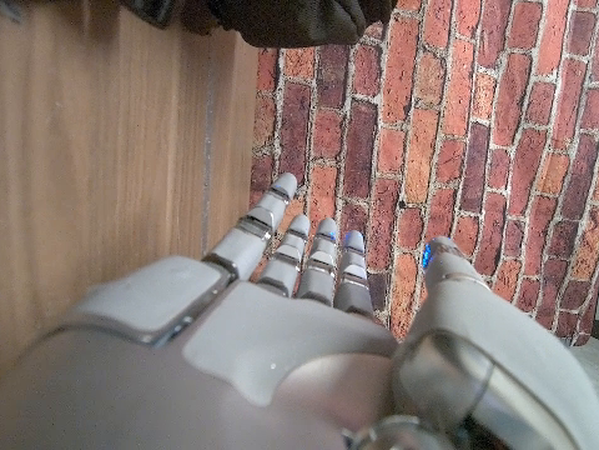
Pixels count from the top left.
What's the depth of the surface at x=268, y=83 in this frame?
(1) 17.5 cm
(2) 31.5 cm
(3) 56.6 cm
(3)
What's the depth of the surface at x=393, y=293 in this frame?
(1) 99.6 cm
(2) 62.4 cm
(2)
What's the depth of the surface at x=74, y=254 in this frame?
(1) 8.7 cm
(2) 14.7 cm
(2)
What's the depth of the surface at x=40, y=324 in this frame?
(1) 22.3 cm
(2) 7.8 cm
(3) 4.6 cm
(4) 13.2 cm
(4)
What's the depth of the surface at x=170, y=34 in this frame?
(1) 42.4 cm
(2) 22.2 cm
(2)
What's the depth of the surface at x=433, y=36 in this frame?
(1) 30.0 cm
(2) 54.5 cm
(2)
